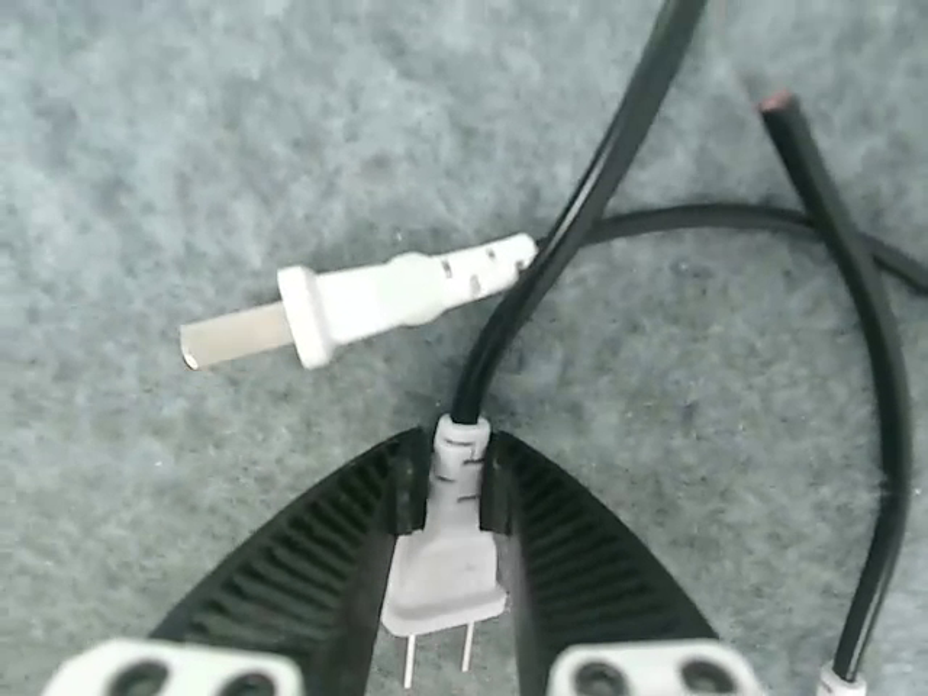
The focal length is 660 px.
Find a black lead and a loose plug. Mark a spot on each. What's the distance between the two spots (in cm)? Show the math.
Black lead: at (580, 190), depth: about 10.4 cm
Loose plug: at (384, 289), depth: about 9.5 cm
Difference across the image: about 3.4 cm
Depth difference = 10.4 - 9.5 = 0.9 cm
Distance = sqrt(difference across the image^2 + depth difference^2) = sqrt(3.4^2 + 0.9^2) = 3.5 cm
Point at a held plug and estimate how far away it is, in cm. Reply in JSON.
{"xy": [442, 558], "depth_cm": 12.1}
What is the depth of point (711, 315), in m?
0.115
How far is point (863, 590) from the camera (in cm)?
13.6
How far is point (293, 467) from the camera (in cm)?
12.3
